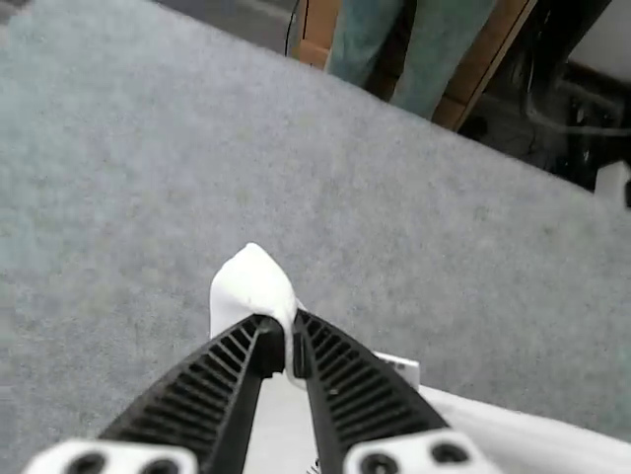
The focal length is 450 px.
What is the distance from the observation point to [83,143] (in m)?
0.435

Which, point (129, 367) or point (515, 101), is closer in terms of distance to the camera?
point (129, 367)

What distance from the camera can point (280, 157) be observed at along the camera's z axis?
1.494 ft

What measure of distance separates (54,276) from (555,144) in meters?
1.514

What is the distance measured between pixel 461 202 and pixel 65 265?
37.3 cm

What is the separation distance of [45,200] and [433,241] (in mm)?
358

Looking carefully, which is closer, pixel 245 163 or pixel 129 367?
pixel 129 367

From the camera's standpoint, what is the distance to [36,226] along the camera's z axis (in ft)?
1.285

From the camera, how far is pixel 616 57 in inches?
56.21

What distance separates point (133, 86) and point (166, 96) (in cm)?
3.6

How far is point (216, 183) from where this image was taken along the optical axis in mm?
433

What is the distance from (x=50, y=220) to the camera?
15.58 inches

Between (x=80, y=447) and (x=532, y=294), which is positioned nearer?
(x=80, y=447)

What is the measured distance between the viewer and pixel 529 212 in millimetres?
461

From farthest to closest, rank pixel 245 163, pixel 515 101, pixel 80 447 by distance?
pixel 515 101 → pixel 245 163 → pixel 80 447

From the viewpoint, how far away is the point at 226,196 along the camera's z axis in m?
0.428

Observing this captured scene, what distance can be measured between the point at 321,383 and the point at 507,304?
1.202 ft

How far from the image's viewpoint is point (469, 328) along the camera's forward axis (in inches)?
15.65

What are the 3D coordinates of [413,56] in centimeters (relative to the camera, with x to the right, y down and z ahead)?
(23.1, -37.7, 96.3)

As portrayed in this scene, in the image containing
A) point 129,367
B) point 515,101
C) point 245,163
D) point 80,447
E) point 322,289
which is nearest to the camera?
point 80,447

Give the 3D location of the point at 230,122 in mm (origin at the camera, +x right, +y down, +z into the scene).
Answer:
(-78, -115, 468)

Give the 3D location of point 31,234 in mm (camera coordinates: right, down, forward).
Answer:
(-236, 1, 388)

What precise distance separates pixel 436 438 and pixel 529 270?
0.406m
